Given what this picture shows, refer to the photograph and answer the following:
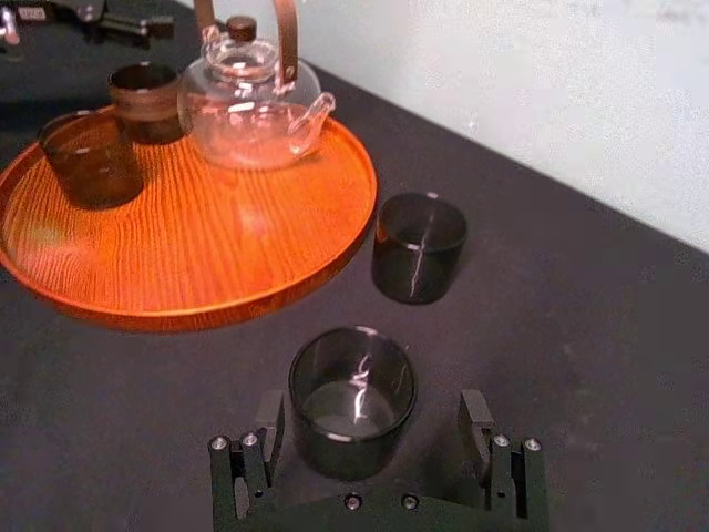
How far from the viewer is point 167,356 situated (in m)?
0.286

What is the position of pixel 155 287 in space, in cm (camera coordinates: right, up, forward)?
(-14.9, -1.1, 32.1)

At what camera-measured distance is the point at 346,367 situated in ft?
0.881

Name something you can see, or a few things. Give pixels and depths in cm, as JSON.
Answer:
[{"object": "bench", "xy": [576, 310], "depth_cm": 33.5}]

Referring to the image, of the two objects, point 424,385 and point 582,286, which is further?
point 582,286

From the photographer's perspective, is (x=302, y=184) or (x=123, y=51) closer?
(x=302, y=184)

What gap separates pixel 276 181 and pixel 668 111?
35.4cm

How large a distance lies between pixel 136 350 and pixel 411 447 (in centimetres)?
18.8

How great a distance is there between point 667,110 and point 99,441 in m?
0.495

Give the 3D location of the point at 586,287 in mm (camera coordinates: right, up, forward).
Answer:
(186, -12, 352)

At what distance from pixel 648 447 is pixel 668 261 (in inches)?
7.41

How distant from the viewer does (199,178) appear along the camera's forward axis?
1.364 feet

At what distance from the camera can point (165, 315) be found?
28.8 cm

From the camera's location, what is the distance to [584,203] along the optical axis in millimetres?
429

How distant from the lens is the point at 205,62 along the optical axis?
402mm

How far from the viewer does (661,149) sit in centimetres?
39.1

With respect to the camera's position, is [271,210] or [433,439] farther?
[271,210]

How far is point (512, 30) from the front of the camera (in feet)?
1.401
